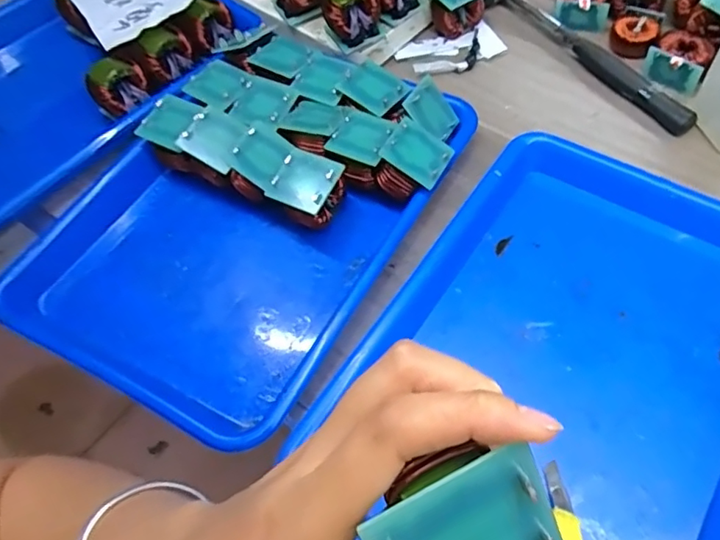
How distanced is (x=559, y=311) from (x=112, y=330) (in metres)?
0.329

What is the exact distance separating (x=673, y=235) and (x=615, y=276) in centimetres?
5.3

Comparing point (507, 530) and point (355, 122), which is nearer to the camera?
point (507, 530)

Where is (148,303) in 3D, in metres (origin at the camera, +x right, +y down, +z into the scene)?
(-0.158, 0.027, 0.443)

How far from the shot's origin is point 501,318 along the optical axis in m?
0.379

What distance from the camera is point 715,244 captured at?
1.187 ft

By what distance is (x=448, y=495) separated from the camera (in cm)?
13.0

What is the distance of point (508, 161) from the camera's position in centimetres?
42.7

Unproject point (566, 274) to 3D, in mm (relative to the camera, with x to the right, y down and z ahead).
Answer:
(156, 4, 391)

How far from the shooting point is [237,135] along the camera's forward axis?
17.60 inches

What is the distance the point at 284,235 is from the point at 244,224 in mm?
39

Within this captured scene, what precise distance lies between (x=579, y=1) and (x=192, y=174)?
39.6 cm

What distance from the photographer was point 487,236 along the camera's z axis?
41.5 cm

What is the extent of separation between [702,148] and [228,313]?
417mm

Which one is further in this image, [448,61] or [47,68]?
[47,68]

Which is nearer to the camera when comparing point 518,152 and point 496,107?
point 518,152

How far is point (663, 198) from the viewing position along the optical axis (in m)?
0.383

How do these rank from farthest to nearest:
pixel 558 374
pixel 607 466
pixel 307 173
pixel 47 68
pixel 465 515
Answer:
pixel 47 68 > pixel 307 173 > pixel 558 374 > pixel 607 466 > pixel 465 515

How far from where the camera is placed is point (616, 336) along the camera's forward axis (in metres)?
0.359

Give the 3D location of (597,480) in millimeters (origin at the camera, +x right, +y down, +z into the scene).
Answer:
(146, 129, 312)

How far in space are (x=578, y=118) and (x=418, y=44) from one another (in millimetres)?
183

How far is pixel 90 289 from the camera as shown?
18.01 inches

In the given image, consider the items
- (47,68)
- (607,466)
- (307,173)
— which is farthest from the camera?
(47,68)
